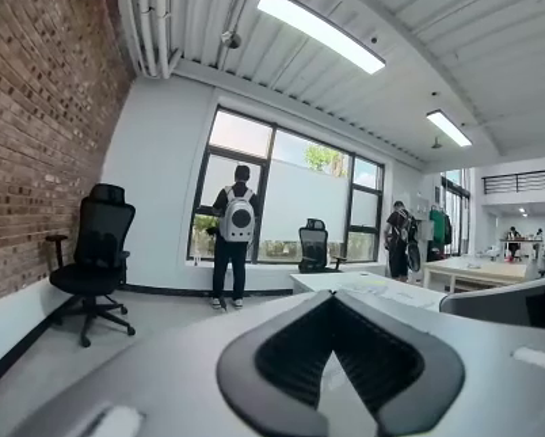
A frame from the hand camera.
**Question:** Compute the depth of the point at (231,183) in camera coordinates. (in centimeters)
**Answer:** 294 cm

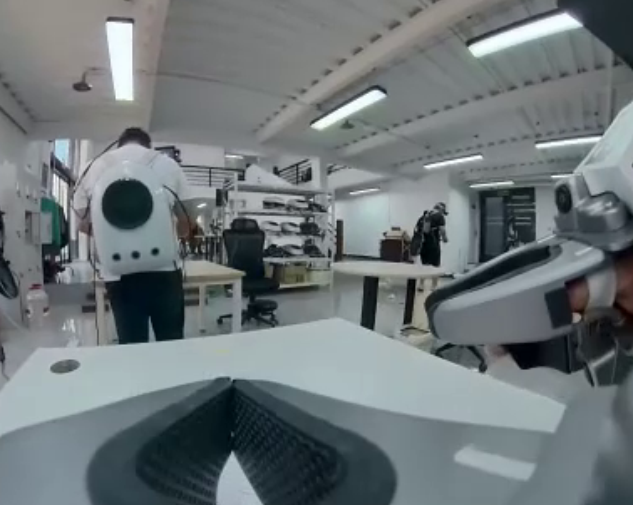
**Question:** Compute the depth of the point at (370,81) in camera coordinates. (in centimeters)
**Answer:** 279 cm

